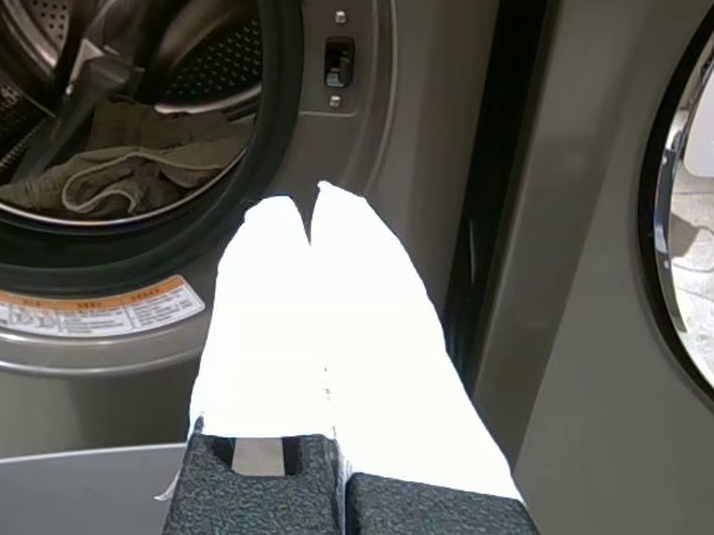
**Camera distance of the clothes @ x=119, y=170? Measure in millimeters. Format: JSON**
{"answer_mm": 774}

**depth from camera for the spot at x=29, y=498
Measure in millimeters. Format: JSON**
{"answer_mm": 642}

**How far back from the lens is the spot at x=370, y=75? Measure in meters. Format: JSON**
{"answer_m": 0.575}

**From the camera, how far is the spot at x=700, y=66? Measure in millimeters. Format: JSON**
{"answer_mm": 500}

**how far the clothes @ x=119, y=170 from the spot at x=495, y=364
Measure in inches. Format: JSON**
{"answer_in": 15.6}

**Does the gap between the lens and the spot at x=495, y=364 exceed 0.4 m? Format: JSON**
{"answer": true}

